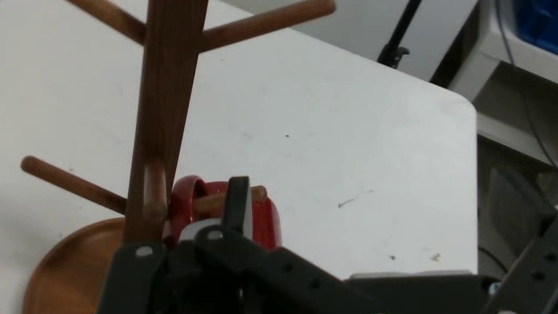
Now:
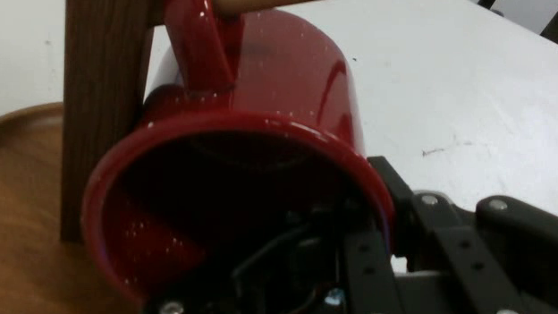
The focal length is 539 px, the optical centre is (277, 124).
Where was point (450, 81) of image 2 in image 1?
[358, 140]
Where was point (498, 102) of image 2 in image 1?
[394, 151]
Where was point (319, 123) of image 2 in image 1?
hidden
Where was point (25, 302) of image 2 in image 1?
out of view
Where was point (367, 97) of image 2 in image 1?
[298, 165]
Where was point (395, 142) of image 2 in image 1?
[319, 200]
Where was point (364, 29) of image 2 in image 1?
[294, 106]
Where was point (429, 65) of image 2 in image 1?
[343, 129]
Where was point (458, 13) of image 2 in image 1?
[365, 75]
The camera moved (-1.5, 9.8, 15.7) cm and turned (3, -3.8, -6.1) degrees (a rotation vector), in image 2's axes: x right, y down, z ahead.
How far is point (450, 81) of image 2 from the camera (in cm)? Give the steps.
In image 1: (358, 140)
Lens distortion: small
Without the rotation = (358, 140) rotated by (-3, 3.8, 6.1) degrees = (392, 179)
Parallax in y = 179 - 81 = 98 px
Pixels from centre = 179 - 124 = 55 px
Depth = (focal length * move down - pixels from centre * move ahead) / parallax = (539 * 9.8 - 55 * 15.7) / 98 = (5282.2 - 863.5) / 98 = 4418.7 / 98 = 45.1 cm
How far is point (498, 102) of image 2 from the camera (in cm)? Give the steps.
In image 1: (394, 151)
Lens distortion: small
Without the rotation = (394, 151) rotated by (-3, 3.8, 6.1) degrees = (427, 195)
Parallax in y = 195 - 102 = 93 px
Pixels from centre = 195 - 124 = 71 px
Depth = (focal length * move down - pixels from centre * move ahead) / parallax = (539 * 9.8 - 71 * 15.7) / 93 = (5282.2 - 1114.7) / 93 = 4167.5 / 93 = 44.8 cm
